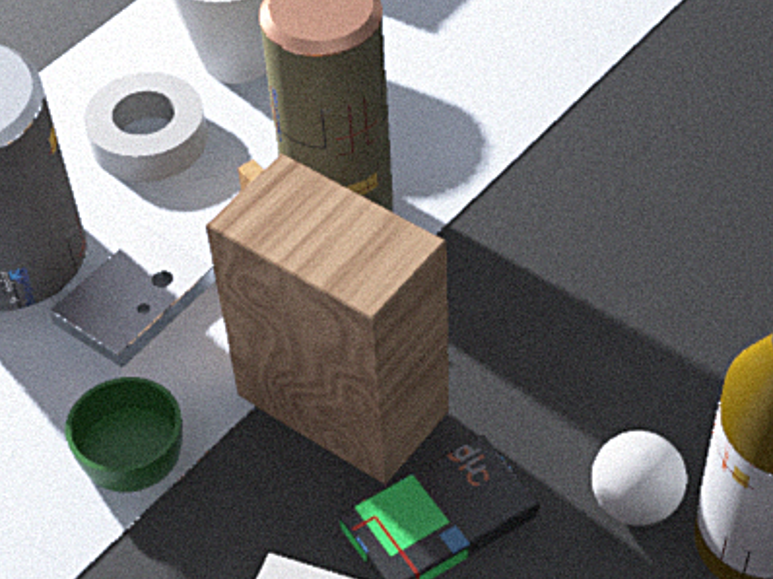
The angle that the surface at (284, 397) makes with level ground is 90 deg.
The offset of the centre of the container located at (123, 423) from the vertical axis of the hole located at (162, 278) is 90mm.
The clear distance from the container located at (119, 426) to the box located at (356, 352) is 29mm.
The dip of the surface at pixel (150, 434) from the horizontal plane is 0 deg.
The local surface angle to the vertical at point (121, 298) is 90 deg.
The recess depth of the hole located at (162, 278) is 7mm.
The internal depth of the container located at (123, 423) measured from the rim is 17mm.
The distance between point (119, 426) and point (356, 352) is 142mm.
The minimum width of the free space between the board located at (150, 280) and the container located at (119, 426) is 22mm.
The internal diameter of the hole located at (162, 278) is 11mm.
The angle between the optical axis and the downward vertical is 39 deg.
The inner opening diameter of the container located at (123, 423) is 45mm.
